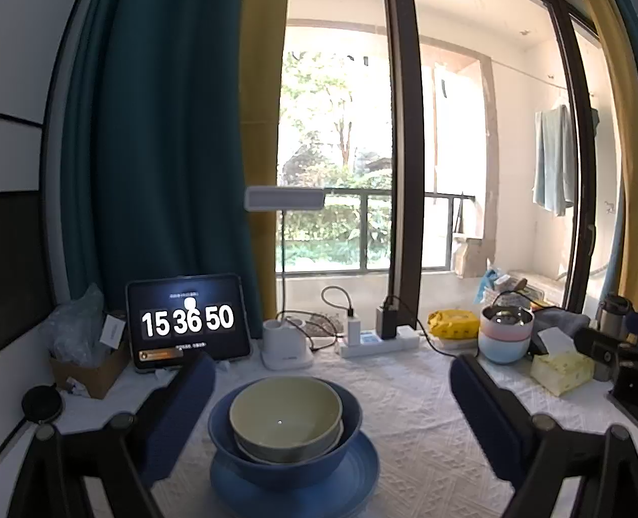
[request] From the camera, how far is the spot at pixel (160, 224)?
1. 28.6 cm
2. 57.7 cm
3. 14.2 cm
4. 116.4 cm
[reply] 2
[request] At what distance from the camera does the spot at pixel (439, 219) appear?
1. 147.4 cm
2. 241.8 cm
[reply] 2
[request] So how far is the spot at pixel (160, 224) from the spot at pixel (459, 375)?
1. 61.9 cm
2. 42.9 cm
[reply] 1
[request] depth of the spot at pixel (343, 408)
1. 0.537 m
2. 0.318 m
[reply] 2
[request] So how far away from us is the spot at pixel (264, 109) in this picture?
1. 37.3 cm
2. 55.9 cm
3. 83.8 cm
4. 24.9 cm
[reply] 2
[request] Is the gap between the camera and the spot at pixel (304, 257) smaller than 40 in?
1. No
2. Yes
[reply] 1
